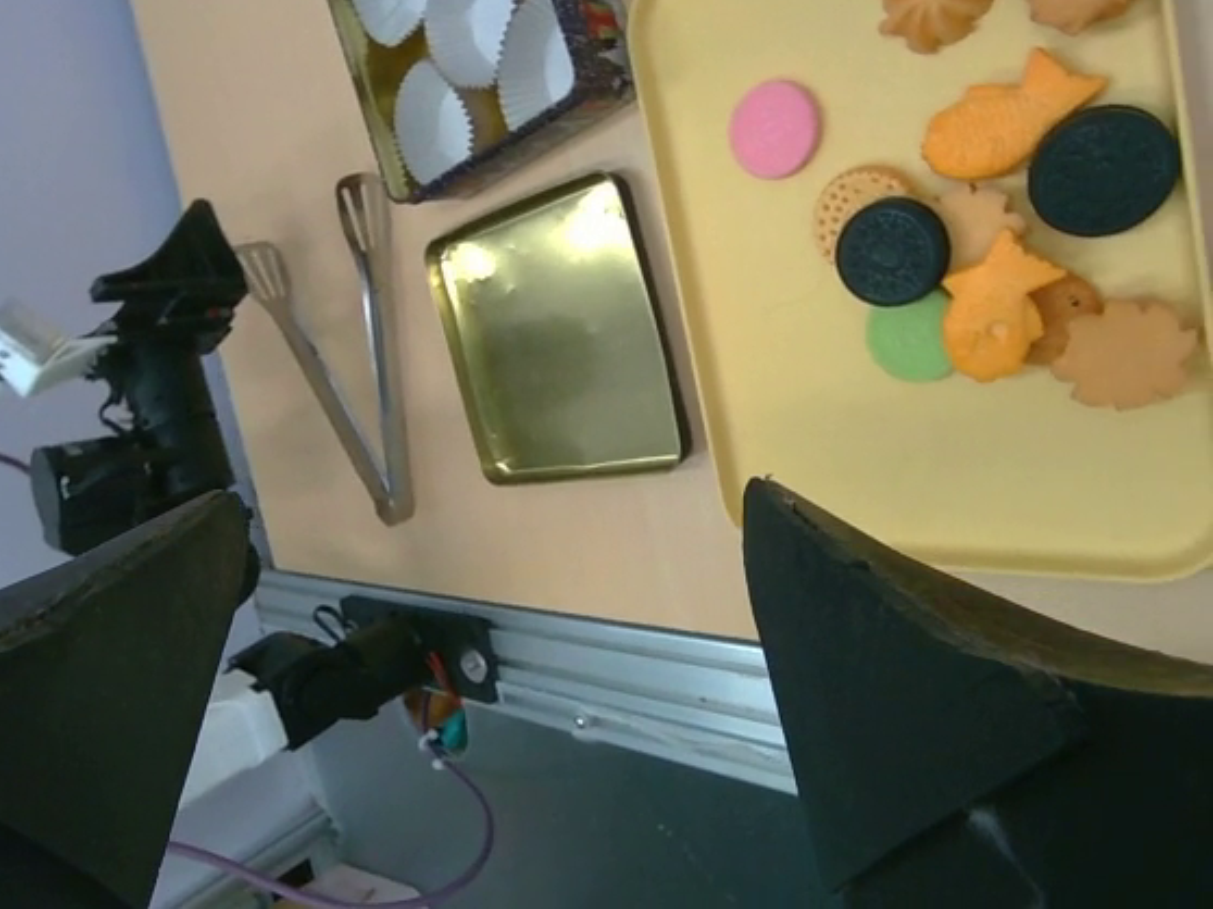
- If the black cookie located at (1105,168) and the pink cookie located at (774,125) were swept rightward together in the camera's view, which of the black cookie located at (1105,168) or the pink cookie located at (774,125) would be at the back, liable to be bumped from behind?
= the pink cookie
- If a tool sweeps the black cookie located at (1105,168) leftward in the camera image, does the black cookie located at (1105,168) get closer to the pink cookie located at (774,125)?
= yes
